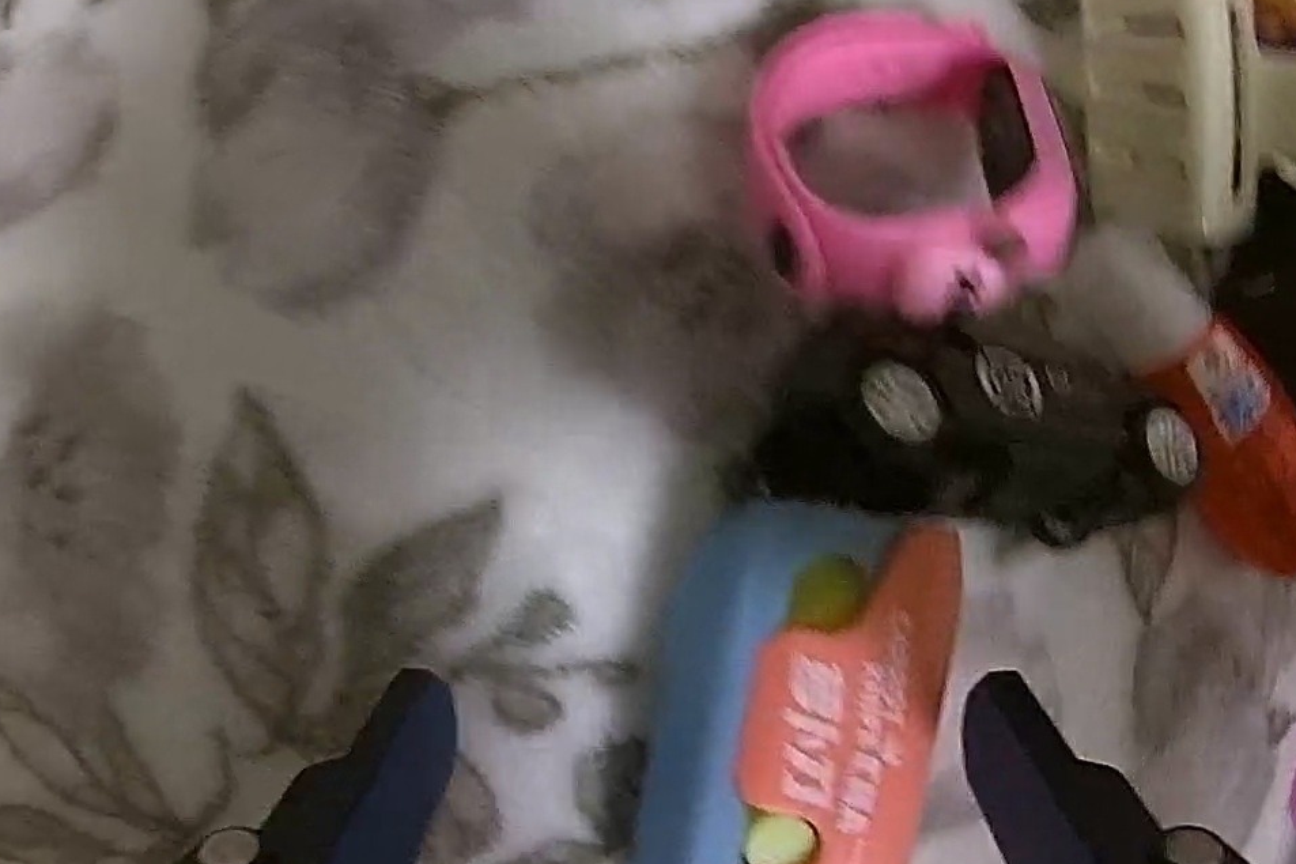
Suppose the image is mirrored so that its left and right trade places. Is the black toy car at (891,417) then on the right or left side?
A. left
B. right
-> A
Imagine arms parked at each side of the frame. Which arm, right or left, would need to stretch less to reach the black toy car?
A. right
B. left
-> A
To move the floral grey cloth at (188,256) farther from the frame's centre, would a right or left pan of the camera help?
A. right
B. left
-> A
